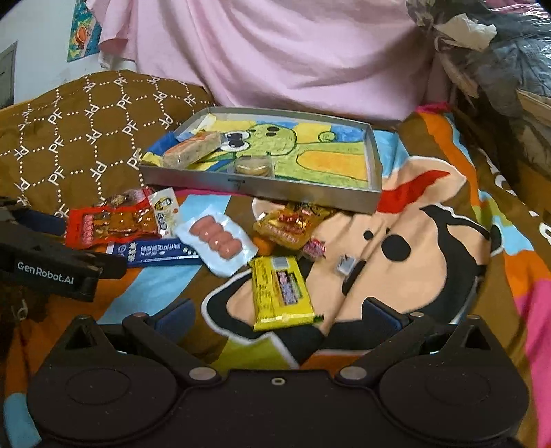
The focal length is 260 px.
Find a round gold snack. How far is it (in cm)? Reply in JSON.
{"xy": [253, 167], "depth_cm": 33.6}
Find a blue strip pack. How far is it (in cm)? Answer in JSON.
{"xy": [155, 255], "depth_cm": 27.0}
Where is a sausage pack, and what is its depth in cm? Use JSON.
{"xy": [215, 240], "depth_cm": 28.4}
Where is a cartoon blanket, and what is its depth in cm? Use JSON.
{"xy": [413, 241], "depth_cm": 25.0}
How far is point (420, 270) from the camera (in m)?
0.220
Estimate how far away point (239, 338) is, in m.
0.202
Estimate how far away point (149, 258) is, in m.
0.266
